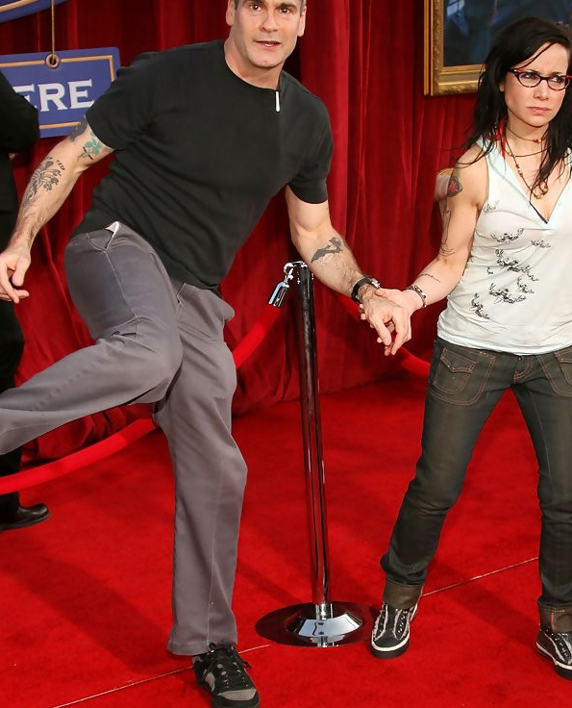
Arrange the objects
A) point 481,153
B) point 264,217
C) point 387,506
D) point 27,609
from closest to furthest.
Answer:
1. point 481,153
2. point 27,609
3. point 387,506
4. point 264,217

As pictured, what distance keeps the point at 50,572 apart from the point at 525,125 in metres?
2.16

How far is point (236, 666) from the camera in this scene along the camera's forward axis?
3230 mm

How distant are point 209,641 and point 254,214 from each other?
112 cm

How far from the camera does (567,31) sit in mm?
3044

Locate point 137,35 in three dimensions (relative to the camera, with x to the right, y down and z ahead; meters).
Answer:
(-0.63, -1.35, 5.28)

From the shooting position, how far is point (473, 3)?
626 cm

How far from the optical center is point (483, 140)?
3104 mm

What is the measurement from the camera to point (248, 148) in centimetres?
315

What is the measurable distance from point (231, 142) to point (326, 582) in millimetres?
1320

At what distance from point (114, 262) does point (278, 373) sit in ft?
9.95

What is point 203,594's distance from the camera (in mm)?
3238

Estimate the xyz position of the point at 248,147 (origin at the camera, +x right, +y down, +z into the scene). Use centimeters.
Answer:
(-9, -52, 315)

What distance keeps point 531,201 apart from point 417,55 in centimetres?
334

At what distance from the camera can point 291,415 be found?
5849 millimetres

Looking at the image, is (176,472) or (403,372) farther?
(403,372)

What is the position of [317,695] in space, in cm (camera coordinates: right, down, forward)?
(8, 89, 328)

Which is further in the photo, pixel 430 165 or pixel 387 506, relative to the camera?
pixel 430 165

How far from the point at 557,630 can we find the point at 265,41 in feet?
5.65

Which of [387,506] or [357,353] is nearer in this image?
[387,506]

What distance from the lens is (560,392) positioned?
3.09m

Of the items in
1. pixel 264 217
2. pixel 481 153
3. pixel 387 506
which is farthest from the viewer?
pixel 264 217

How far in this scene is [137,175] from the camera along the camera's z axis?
3.15 m
